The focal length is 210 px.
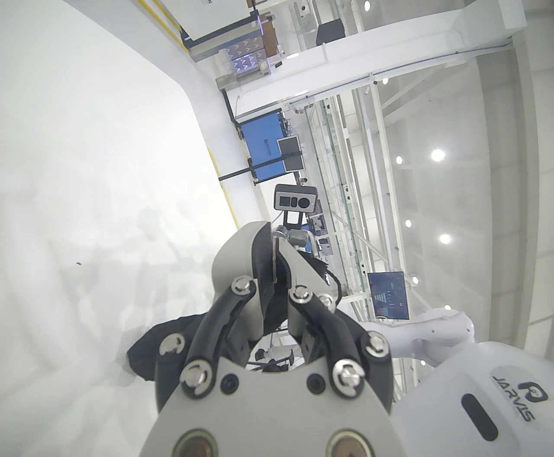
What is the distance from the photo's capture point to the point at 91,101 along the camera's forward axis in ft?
0.838

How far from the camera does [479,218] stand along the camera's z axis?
3.617 metres

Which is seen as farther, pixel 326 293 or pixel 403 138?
pixel 403 138

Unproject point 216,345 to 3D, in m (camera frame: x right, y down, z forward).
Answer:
(-0.019, 0.037, 0.070)

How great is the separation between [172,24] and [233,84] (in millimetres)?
1507

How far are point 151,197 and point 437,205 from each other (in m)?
5.422

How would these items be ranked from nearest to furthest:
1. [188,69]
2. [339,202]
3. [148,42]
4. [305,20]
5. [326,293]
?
[326,293] → [148,42] → [188,69] → [305,20] → [339,202]

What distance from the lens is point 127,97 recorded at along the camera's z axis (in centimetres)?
33.0

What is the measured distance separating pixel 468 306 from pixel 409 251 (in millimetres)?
1695

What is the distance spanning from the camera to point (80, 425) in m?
0.153

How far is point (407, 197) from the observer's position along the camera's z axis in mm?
4847

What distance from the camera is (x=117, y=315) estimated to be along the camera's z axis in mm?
222

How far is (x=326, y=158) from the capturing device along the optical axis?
18.100ft

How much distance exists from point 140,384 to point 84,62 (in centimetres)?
42.1

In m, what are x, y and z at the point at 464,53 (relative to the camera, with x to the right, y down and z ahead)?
(3.102, -3.009, 2.936)

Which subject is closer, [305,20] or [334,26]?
[334,26]

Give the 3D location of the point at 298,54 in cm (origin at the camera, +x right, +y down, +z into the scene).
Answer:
(45.0, -333.4, 360.5)

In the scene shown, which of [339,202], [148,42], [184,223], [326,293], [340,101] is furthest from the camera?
[339,202]

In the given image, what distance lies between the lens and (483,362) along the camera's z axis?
0.999 ft

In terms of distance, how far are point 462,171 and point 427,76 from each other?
1.886 meters

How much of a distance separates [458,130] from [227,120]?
430.0 centimetres

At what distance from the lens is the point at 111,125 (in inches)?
11.09
